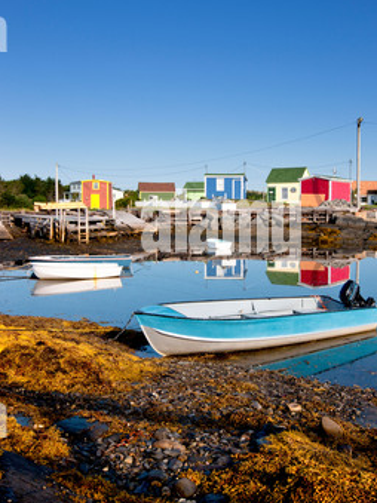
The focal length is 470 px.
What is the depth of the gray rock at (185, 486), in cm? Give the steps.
Edge pixels: (174, 488), (196, 488)
Actual span ~ 28.0 cm
Span in pixels = 196 - 174 = 22 px
Distance = focal length * actual span / span in pixels = 470 * 28.0 / 22 = 598.2 cm
